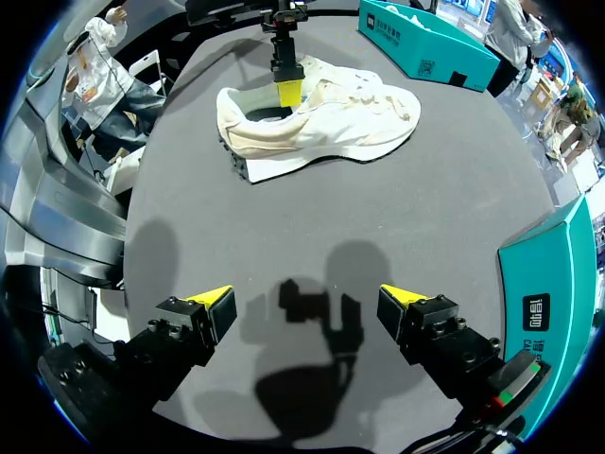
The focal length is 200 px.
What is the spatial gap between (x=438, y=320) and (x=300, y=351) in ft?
0.581

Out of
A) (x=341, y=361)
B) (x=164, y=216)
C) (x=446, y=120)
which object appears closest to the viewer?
(x=341, y=361)

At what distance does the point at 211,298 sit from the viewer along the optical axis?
89 millimetres

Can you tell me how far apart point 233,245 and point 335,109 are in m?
0.199

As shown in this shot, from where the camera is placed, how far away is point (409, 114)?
8.69 inches

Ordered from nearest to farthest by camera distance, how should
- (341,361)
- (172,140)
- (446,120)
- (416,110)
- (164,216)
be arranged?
(341,361), (416,110), (164,216), (446,120), (172,140)

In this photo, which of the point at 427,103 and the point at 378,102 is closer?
the point at 378,102

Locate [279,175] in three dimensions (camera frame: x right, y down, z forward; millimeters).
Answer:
(-37, -57, 264)

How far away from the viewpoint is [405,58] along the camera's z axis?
1.030 feet

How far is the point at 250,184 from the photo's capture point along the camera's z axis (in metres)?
0.263

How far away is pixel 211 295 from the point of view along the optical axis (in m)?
0.093

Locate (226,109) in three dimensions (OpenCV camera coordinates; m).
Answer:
(-0.083, -0.111, 0.172)

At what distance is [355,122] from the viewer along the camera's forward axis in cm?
21.2

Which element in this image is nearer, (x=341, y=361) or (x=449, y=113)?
(x=341, y=361)

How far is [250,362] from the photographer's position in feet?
0.609

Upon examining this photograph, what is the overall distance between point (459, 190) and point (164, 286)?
0.458 metres

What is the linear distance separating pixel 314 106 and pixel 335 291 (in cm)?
19.9

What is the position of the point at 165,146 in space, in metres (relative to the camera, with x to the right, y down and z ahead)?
(-0.284, -0.144, 0.312)

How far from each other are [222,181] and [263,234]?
4.13 inches

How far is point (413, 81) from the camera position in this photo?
1.081 feet

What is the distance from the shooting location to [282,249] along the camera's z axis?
0.231m

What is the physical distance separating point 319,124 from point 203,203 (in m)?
0.189

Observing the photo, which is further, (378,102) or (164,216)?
(164,216)
